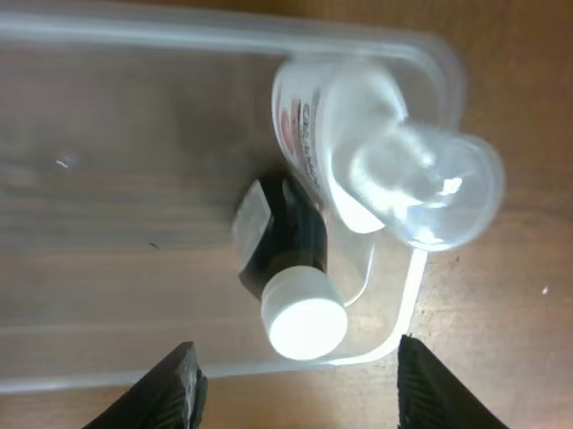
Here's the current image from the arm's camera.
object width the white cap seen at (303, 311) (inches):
1
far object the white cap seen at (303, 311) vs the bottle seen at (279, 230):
bottle
